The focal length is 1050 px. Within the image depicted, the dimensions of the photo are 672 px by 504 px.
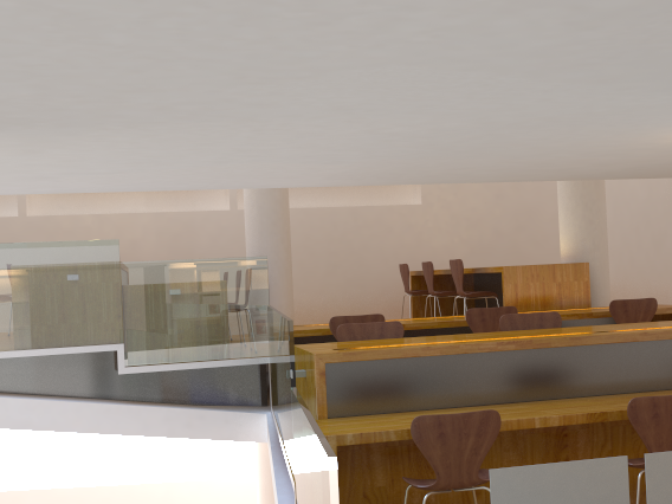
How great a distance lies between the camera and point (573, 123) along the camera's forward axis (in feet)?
6.45

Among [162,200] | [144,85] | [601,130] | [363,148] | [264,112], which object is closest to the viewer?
[144,85]

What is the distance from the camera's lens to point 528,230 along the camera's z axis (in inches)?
487

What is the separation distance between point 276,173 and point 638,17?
164 centimetres

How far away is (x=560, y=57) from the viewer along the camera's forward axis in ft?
4.38

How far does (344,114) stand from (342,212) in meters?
10.2

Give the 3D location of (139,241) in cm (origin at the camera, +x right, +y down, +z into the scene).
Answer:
(-212, -11, 1160)

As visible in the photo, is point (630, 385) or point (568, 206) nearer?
point (630, 385)

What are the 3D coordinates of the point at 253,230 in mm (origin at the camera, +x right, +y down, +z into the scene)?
(-765, -205, 9969)

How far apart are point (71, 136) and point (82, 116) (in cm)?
23

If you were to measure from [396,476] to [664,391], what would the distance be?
1.47m

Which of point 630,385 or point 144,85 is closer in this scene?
point 144,85

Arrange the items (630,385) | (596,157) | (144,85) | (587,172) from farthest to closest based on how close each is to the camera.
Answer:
(630,385) → (587,172) → (596,157) → (144,85)

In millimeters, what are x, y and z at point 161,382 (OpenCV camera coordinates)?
(-1325, 1000, 8161)

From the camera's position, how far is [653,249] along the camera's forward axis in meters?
11.2

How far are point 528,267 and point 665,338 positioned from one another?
322 cm

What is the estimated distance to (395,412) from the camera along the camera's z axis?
508 centimetres

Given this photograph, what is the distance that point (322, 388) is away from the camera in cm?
501

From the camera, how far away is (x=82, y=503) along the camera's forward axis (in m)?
11.4

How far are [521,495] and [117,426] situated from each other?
16.9ft

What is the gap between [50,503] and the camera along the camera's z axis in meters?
11.4

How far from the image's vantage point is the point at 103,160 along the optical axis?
7.47ft

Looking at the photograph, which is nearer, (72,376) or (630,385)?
(630,385)
